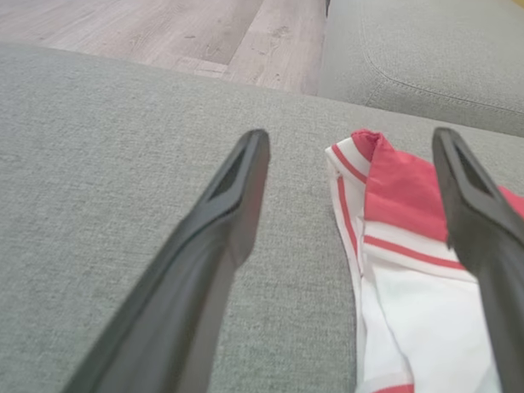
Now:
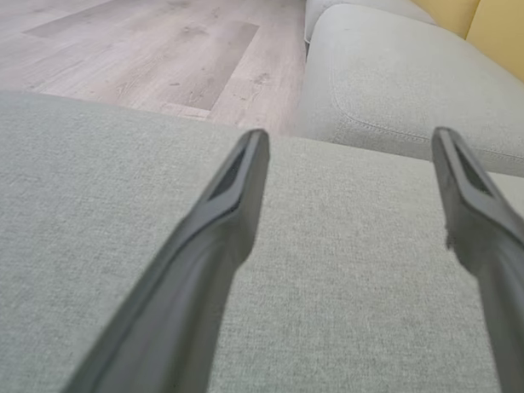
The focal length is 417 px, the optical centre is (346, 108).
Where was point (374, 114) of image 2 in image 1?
[414, 73]
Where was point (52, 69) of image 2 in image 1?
[62, 20]
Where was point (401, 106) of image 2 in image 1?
[444, 64]
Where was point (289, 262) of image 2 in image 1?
[342, 274]
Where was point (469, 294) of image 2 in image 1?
out of view
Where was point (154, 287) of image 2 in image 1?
on the gripper
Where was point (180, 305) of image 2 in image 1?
on the gripper
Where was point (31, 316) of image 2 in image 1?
out of view
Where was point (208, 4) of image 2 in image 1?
out of view
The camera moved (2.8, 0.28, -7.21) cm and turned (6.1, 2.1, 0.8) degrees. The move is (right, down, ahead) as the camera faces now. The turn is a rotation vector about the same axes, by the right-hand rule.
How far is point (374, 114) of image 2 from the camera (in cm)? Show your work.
Same point in image 1: (414, 73)
Lens distortion: small
Corrected for the turn = (414, 73) rotated by (-6.1, -2.1, -0.8) degrees = (398, 117)
Parallax in x = 398 - 374 = 24 px
Pixels from centre = 398 - 346 = 52 px
Depth = (focal length * move right - pixels from centre * move ahead) / parallax = (417 * 2.8 - 52 * (-7.21)) / 24 = (1167.6 - (-374.92)) / 24 = 1542.52 / 24 = 64.3 cm
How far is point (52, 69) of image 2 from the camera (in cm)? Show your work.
Same point in image 1: (62, 20)
Lens distortion: too large to triangulate
Depth: about 121.8 cm
